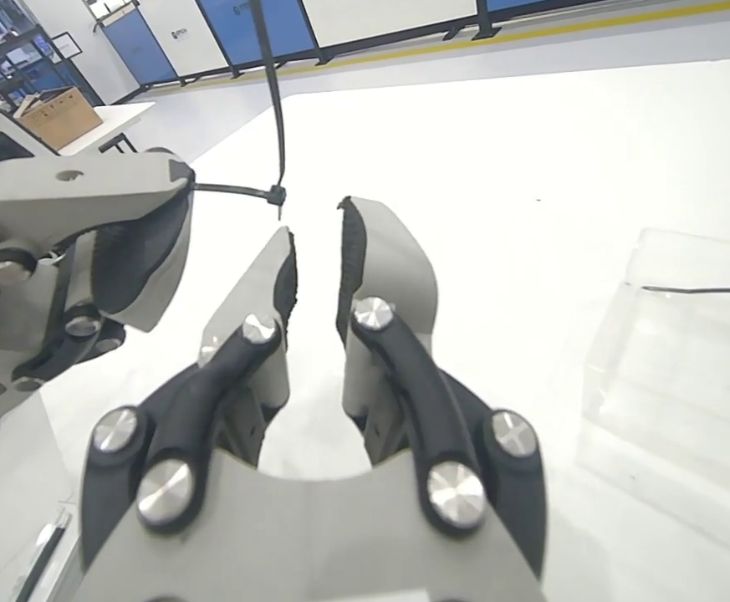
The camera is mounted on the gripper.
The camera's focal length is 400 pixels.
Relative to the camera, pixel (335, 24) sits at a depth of 246 cm.
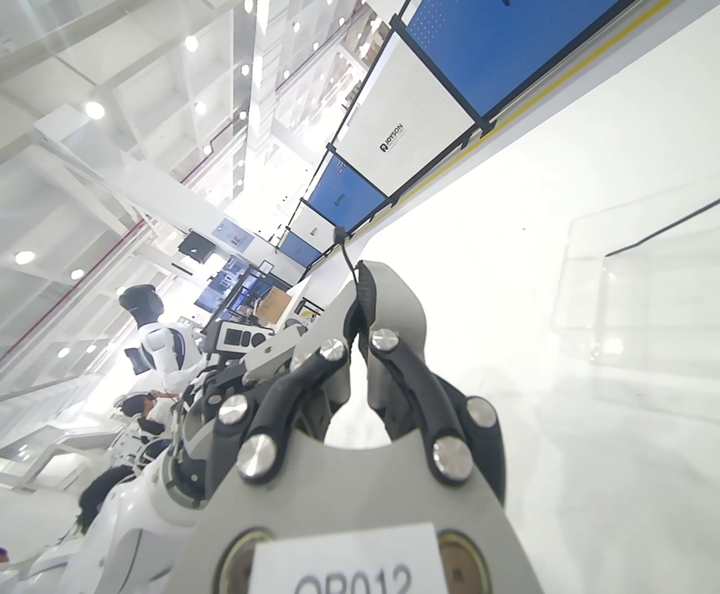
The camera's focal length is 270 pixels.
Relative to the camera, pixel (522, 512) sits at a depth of 15 cm.
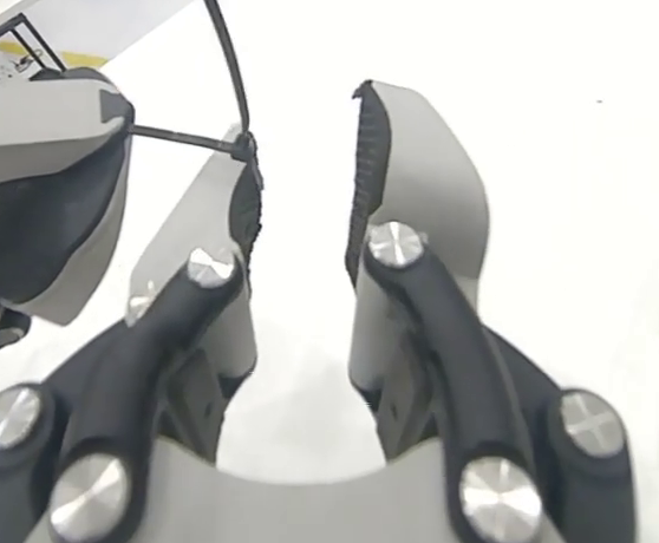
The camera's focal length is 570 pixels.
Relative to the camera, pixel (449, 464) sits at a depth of 7 cm.
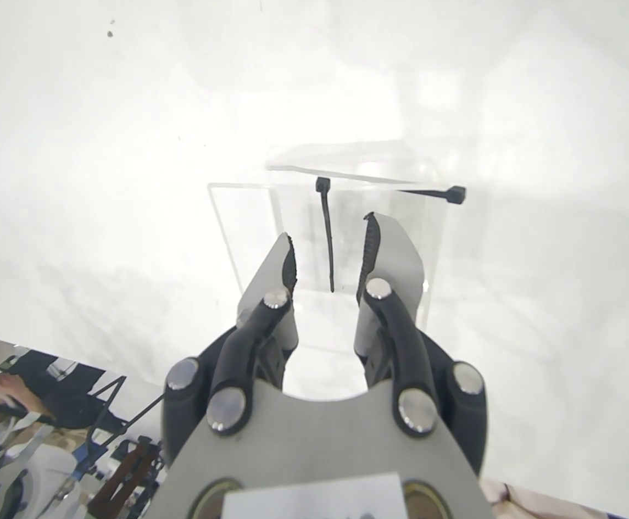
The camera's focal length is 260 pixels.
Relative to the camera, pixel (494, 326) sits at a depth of 14 cm.
